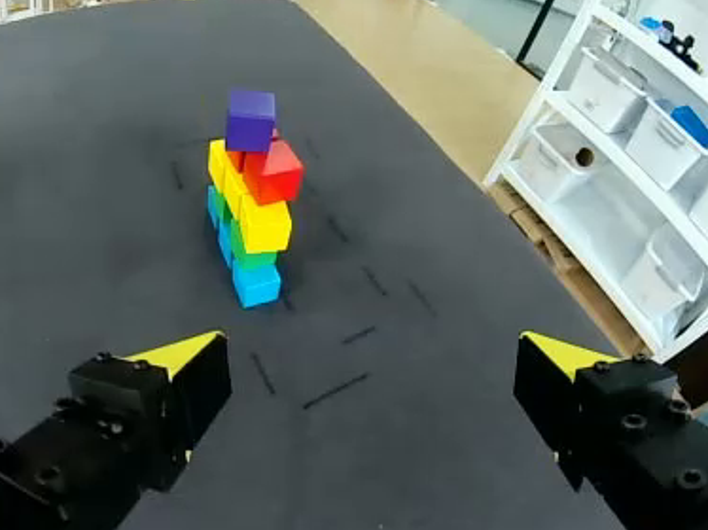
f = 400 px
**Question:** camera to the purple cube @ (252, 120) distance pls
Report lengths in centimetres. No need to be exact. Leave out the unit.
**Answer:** 23

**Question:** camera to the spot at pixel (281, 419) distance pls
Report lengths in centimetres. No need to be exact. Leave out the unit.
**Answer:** 27

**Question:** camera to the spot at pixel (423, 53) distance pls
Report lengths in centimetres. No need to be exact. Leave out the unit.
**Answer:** 250

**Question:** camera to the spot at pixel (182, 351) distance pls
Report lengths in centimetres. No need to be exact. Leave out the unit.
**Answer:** 10

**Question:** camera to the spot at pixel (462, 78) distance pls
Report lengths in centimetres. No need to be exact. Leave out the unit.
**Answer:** 242

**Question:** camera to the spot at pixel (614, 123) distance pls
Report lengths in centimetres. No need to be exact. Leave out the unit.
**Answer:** 116

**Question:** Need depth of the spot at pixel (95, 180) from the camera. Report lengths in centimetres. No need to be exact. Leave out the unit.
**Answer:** 34

